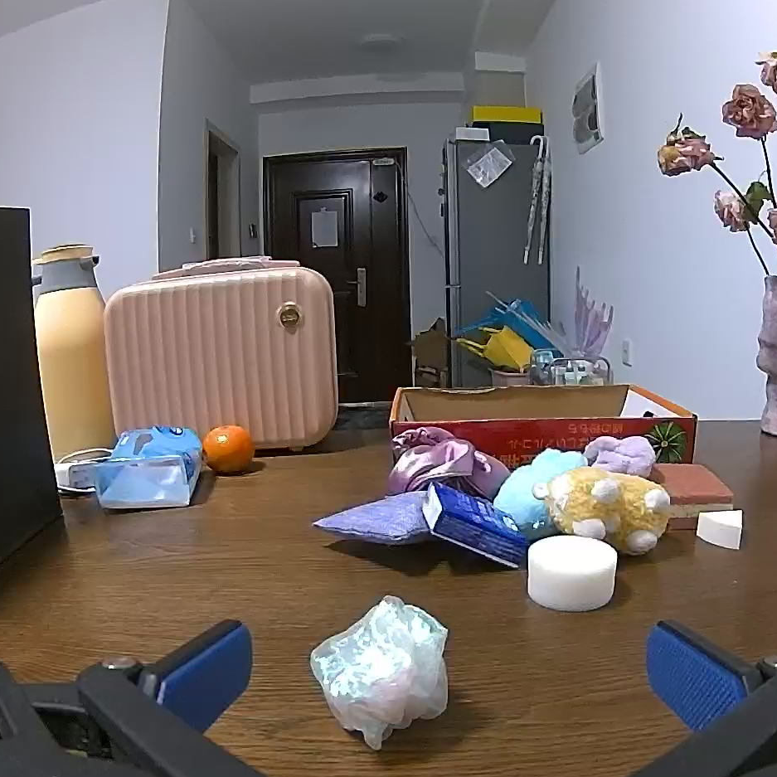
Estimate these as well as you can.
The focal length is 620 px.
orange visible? yes
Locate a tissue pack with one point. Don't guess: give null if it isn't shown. 152,470
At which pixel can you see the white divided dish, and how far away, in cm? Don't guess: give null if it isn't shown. null
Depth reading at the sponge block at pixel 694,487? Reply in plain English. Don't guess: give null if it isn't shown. Seen from the camera, the sponge block at pixel 694,487 lies at a depth of 52.9 centimeters.
